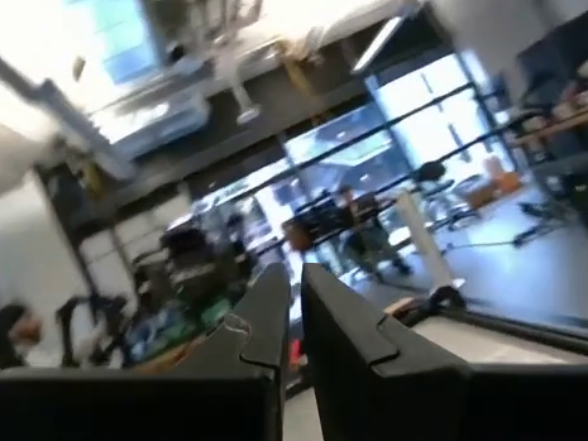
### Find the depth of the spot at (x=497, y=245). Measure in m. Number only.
4.00

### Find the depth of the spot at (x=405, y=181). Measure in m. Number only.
4.76

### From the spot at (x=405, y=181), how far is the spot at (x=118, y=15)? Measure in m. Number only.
3.30

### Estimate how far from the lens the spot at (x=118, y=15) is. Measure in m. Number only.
3.07

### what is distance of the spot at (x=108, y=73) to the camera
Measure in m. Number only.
3.50

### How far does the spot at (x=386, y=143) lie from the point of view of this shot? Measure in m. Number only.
4.78

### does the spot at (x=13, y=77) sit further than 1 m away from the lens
yes

